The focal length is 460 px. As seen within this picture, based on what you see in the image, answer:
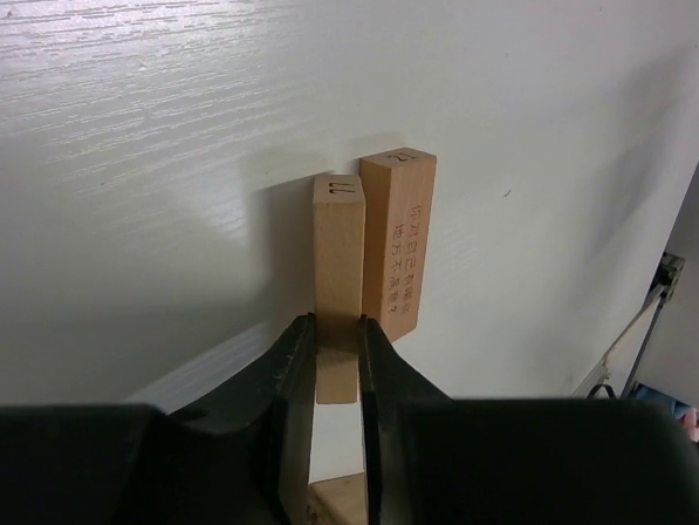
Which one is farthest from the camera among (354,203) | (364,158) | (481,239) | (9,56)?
(481,239)

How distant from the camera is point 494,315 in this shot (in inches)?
11.43

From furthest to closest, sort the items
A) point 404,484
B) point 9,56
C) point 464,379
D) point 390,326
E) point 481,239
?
point 464,379 → point 481,239 → point 390,326 → point 9,56 → point 404,484

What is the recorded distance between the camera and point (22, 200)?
0.092 meters

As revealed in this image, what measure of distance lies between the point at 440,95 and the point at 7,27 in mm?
131

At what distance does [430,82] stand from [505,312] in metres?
0.182

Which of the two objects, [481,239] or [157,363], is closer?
[157,363]

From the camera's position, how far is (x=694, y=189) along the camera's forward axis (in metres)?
0.747

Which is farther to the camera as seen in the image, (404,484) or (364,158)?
(364,158)

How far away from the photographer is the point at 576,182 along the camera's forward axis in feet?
0.991

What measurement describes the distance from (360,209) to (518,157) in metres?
0.141

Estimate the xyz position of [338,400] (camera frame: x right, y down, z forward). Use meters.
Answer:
(-0.004, 0.046, 0.153)

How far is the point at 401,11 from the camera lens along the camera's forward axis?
142mm

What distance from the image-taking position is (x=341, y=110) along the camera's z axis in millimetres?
140

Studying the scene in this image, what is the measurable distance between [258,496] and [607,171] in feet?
1.176

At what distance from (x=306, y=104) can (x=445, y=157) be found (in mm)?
77

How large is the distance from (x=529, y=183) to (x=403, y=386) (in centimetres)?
20.1

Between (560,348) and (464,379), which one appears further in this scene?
(560,348)

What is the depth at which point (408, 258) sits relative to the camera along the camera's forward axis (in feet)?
0.560

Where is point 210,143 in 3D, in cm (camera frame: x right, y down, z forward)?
(-3.5, -3.0, 11.5)

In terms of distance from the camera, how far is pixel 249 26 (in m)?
0.111

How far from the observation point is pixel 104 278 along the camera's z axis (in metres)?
0.109

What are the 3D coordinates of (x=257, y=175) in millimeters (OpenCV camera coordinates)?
(-26, -24, 128)
